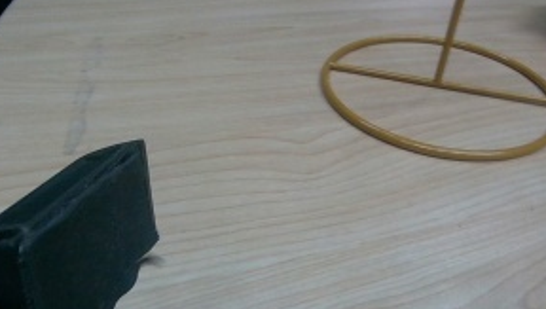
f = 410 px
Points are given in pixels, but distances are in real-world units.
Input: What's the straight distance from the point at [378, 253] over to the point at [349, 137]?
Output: 0.080 m
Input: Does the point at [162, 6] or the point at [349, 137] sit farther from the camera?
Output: the point at [162, 6]
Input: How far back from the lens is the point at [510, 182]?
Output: 0.198 m
